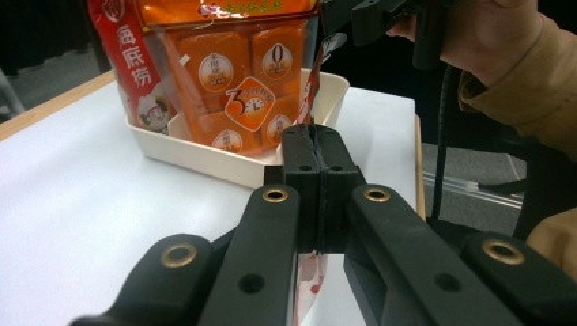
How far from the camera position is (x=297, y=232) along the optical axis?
6.6cm

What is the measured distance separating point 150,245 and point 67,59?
260.6 centimetres

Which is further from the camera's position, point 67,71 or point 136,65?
point 67,71

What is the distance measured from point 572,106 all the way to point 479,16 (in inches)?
5.29

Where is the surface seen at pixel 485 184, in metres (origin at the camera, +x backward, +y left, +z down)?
(-1.440, -0.975, 0.108)

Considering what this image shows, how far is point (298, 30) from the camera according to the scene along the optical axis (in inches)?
12.03

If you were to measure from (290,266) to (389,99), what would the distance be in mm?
508

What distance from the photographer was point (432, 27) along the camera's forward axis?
0.248 meters

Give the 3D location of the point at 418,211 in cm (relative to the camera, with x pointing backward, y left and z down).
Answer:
(-31.9, -14.3, 5.3)

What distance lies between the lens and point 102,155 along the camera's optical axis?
36.0 centimetres

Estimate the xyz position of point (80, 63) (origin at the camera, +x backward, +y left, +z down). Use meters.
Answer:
(-2.156, 1.522, -0.734)

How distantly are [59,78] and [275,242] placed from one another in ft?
8.143

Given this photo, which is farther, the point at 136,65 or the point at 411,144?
the point at 411,144

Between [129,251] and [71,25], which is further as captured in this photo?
[71,25]

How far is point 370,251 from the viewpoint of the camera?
6.7 cm

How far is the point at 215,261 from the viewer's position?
6.4 cm

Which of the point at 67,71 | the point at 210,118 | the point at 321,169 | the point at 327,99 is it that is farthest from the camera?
the point at 67,71

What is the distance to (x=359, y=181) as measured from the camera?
0.087 metres

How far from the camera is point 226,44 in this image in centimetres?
27.6

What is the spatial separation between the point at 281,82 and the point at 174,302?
0.299 meters

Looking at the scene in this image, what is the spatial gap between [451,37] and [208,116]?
0.783 feet

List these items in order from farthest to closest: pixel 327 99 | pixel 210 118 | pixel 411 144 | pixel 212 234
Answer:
pixel 411 144, pixel 327 99, pixel 210 118, pixel 212 234

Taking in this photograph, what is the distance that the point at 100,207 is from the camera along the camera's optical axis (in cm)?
29.8
